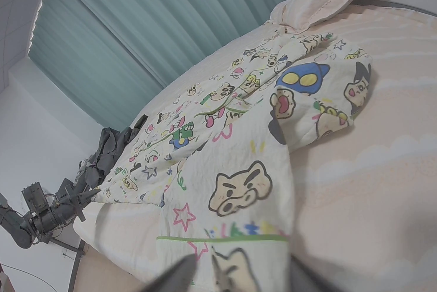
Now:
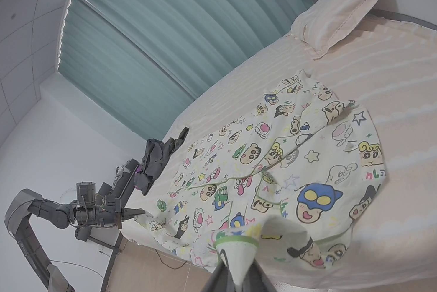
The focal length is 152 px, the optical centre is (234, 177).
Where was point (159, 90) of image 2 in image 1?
[127, 78]
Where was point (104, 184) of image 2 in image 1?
[66, 180]
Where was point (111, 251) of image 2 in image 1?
[74, 253]
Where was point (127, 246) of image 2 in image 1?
[89, 248]
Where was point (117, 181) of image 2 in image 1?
[79, 177]
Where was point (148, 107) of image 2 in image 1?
[114, 96]
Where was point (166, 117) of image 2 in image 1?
[133, 107]
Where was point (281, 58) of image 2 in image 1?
[255, 40]
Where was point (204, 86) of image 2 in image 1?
[175, 75]
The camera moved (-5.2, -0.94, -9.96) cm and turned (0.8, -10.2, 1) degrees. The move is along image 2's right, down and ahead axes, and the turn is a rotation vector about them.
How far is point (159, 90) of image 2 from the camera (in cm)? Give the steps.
Match in image 1: (127, 78)
Lens distortion: too large to triangulate
Depth by eye ≈ 178.1 cm
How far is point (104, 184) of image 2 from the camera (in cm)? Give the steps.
Match in image 1: (66, 180)
Lens distortion: too large to triangulate
Depth by eye ≈ 206.1 cm
